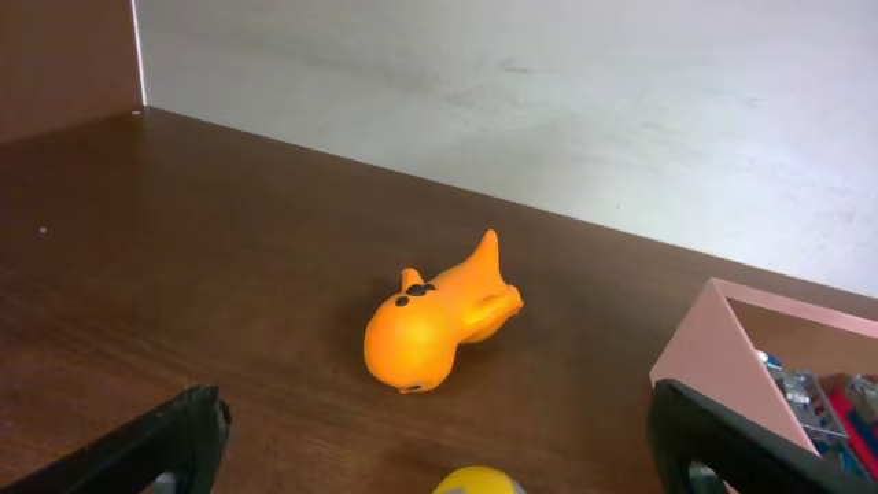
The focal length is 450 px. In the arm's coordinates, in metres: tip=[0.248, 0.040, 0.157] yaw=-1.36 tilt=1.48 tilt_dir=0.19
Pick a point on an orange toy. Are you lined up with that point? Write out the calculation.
Orange toy: pixel (446, 313)
Spot straight below the gripper: below the picture
Offset right in the picture ≈ 0.028 m
Offset up in the picture ≈ 0.167 m
Picture right, in the arm's axes = (cos(yaw), sin(yaw)) = (cos(-1.36), sin(-1.36)) = (0.209, -0.978)
Picture up, in the arm's axes = (-sin(yaw), cos(yaw)) = (0.978, 0.209)
Move = offset right · picture right + offset up · picture up = 0.028 · (0.209, -0.978) + 0.167 · (0.978, 0.209) = (0.169, 0.008) m
Goal = tip + move = (0.248, 0.040) + (0.169, 0.008) = (0.417, 0.048) m
Distance to move = √(0.169² + 0.008²) = 0.169 m
Lined up (within 0.02 m)? 0.169 ≥ 0.02, so no
